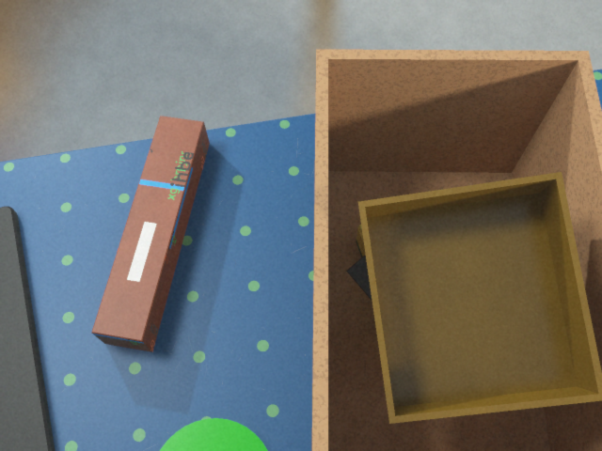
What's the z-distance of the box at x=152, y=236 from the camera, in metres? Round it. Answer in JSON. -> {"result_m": 0.55}
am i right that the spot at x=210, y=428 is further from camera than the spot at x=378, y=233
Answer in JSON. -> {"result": true}
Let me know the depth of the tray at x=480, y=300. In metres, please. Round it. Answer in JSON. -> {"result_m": 0.42}
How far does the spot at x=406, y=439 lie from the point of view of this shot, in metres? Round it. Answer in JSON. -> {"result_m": 0.51}
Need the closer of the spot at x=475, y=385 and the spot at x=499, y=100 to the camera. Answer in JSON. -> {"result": "spot at x=475, y=385"}
